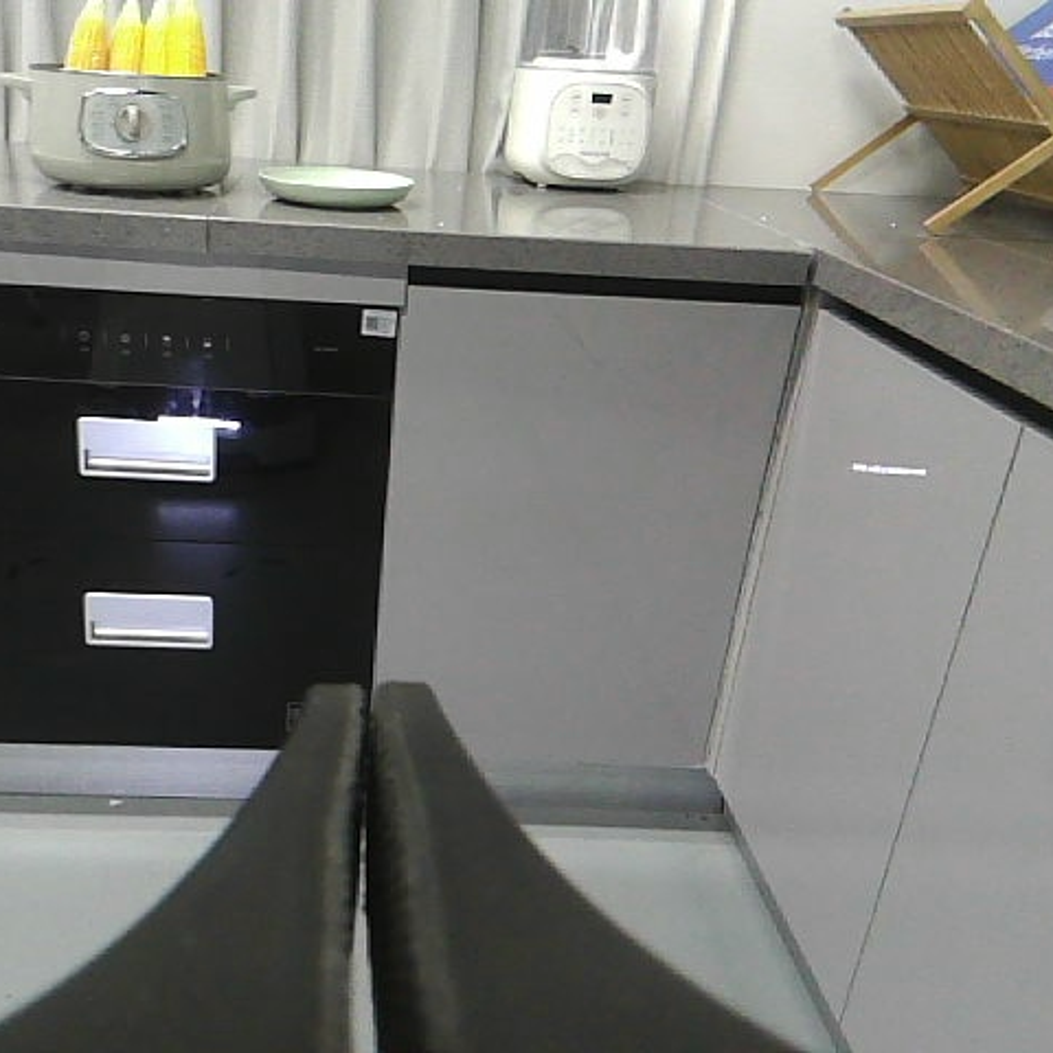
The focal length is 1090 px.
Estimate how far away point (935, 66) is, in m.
1.510
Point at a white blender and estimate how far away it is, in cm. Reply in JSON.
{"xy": [584, 77], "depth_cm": 156.1}
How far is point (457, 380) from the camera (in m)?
1.290
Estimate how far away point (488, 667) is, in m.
1.457
